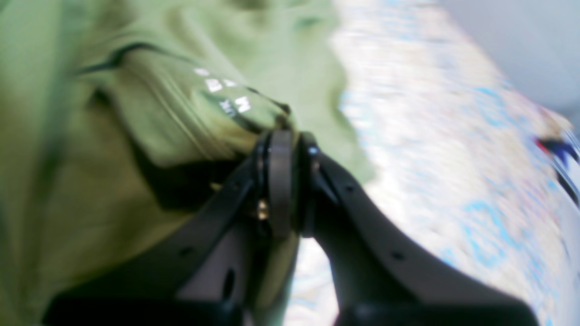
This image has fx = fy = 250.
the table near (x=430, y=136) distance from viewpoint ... 33.0 centimeters.
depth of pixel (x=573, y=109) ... 49.9 centimeters.
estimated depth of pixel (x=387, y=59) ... 34.0 centimeters.
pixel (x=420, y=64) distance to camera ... 37.5 centimeters.
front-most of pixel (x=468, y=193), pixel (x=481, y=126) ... Pixel (x=468, y=193).
